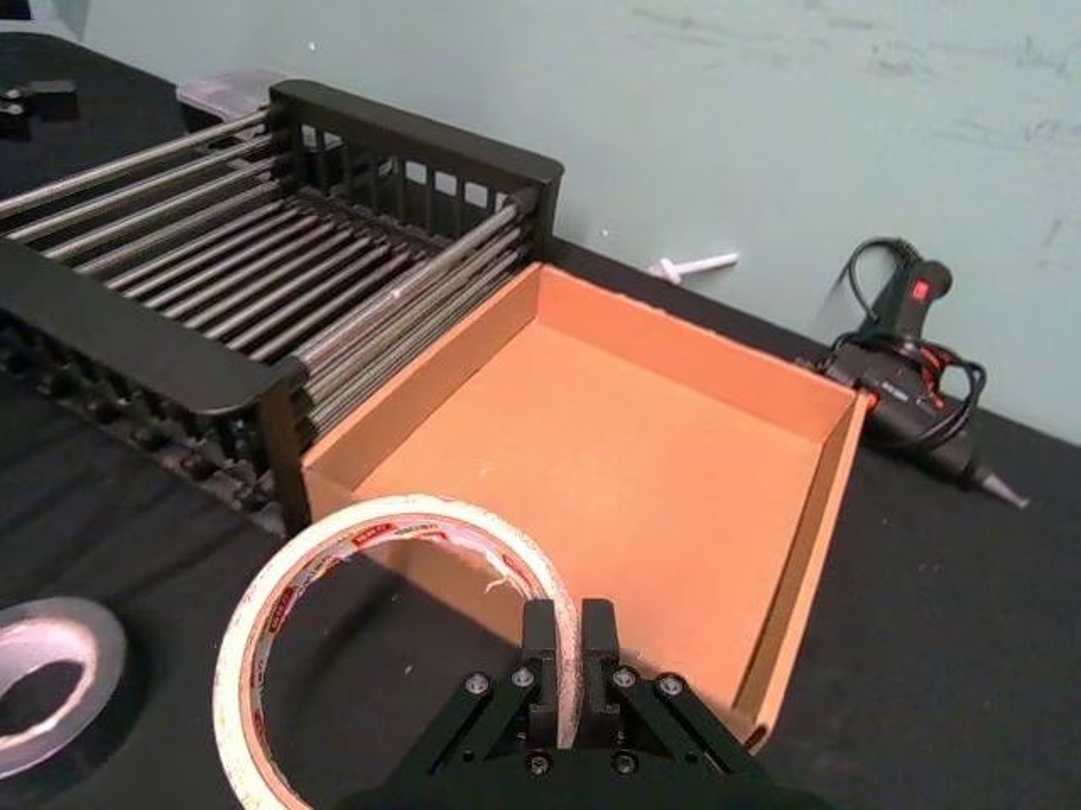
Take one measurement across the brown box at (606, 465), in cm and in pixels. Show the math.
Physical size ≈ 20.0 cm
Endpoints: (412, 364), (818, 575)
Size in pixels = √((818 − 412)² + (575 − 364)²) = 458 px
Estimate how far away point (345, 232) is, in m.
0.455
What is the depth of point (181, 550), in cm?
27.7
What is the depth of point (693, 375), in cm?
38.8
